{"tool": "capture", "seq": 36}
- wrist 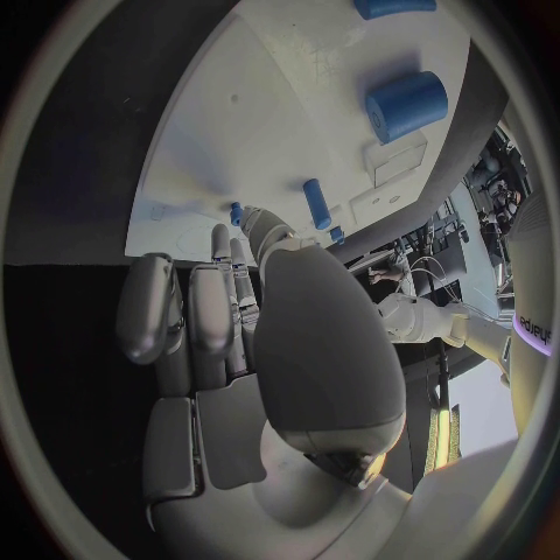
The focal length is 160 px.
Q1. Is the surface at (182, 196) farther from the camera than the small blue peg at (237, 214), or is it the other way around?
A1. the small blue peg at (237, 214)

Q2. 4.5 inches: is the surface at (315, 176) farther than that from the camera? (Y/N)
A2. Y

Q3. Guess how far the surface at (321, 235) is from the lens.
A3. 11.7 inches

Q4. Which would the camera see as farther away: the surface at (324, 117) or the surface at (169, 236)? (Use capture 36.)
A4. the surface at (169, 236)

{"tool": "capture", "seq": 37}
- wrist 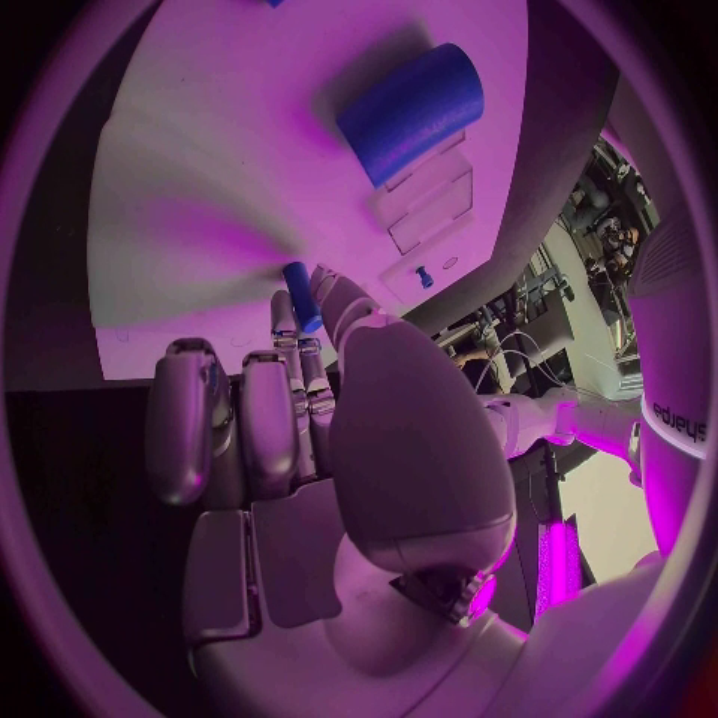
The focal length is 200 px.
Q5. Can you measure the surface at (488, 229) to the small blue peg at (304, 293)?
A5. 9.4 inches

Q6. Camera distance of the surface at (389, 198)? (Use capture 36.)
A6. 8.6 inches

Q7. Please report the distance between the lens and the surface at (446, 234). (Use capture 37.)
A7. 6.9 inches

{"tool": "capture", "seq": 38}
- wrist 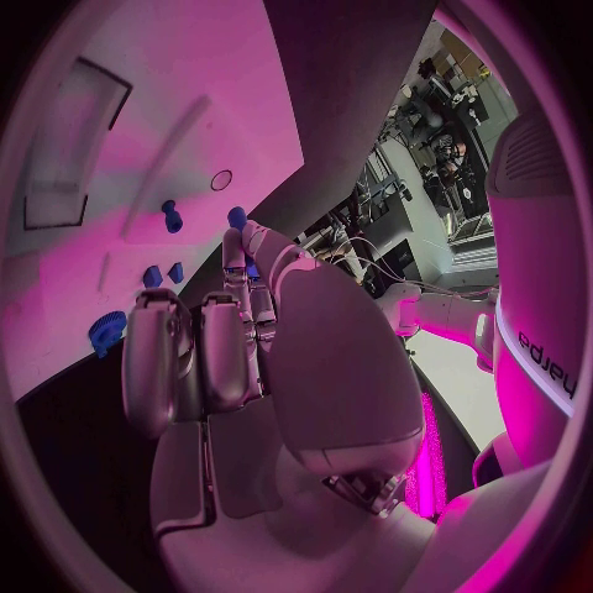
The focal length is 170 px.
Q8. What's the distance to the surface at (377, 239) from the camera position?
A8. 54.9 inches

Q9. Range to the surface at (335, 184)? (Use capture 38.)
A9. 15.4 inches

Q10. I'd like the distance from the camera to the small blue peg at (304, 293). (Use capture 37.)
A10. 4.9 inches

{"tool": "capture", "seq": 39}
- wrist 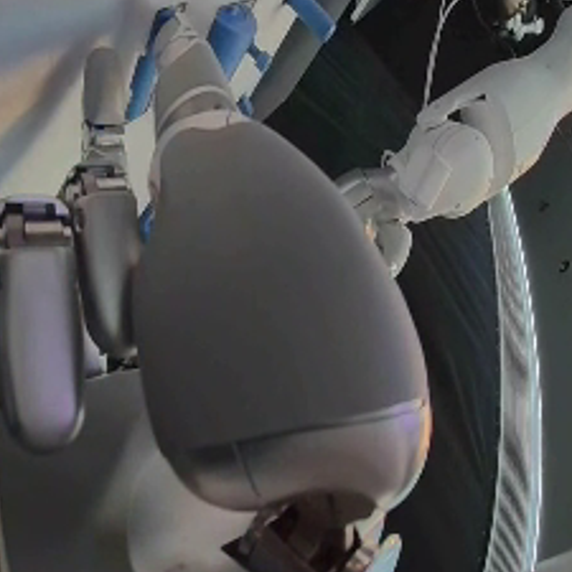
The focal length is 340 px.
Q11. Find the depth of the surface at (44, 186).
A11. 5.2 inches

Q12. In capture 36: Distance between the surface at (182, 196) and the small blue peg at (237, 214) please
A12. 1.9 inches

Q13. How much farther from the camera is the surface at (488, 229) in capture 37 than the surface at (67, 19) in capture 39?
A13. 5.1 inches

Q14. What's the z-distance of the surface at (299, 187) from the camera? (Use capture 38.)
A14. 11.0 inches

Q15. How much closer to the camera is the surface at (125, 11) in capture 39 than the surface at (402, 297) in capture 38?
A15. 11.6 inches

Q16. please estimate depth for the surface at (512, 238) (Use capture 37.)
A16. 10.0 inches

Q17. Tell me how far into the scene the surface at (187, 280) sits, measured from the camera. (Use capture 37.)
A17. 4.0 inches

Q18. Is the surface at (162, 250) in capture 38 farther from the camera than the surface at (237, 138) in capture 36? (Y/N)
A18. Y

